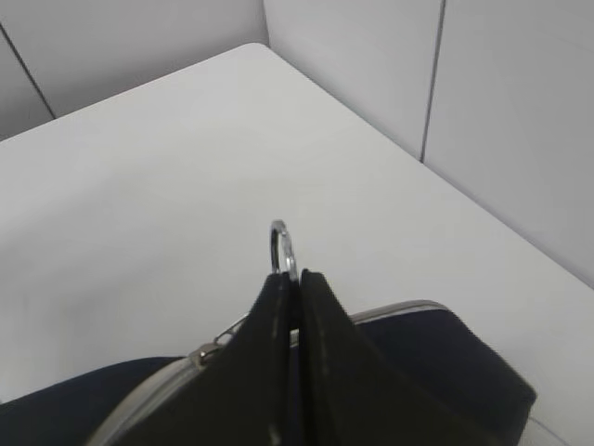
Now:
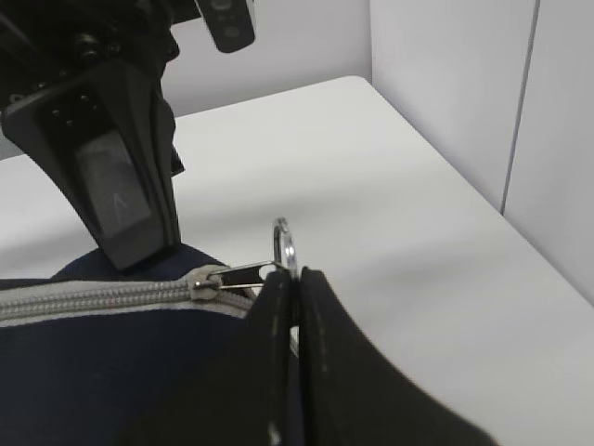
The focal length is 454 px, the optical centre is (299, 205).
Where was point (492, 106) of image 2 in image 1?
[405, 70]
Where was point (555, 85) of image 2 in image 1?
[464, 53]
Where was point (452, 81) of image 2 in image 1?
[362, 48]
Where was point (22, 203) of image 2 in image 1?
out of view
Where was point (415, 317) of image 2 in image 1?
[381, 269]
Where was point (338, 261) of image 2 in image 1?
[300, 234]
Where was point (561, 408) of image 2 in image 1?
[510, 315]
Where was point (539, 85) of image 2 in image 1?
[450, 53]
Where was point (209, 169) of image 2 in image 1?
[135, 165]
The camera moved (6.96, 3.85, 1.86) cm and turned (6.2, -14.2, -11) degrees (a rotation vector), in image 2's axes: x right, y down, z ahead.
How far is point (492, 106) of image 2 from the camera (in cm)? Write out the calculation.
Same point in image 1: (405, 70)
Lens distortion: small
Without the rotation = (405, 70) rotated by (-6.2, 14.2, 11) degrees = (551, 147)
Disparity in x = 551 - 492 = 59 px
Pixels from centre = 551 - 299 = 252 px
Depth = (focal length * move right - pixels from centre * move ahead) / disparity = (454 * 6.96 - 252 * 1.86) / 59 = (3159.84 - 468.72) / 59 = 2691.12 / 59 = 45.6 cm
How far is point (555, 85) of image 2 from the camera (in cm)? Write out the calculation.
Same point in image 1: (464, 53)
Lens distortion: small
Without the rotation = (464, 53) rotated by (-6.2, 14.2, 11) degrees = (625, 138)
Disparity in x = 625 - 555 = 70 px
Pixels from centre = 625 - 299 = 326 px
Depth = (focal length * move right - pixels from centre * move ahead) / disparity = (454 * 6.96 - 326 * 1.86) / 70 = (3159.84 - 606.36) / 70 = 2553.48 / 70 = 36.5 cm
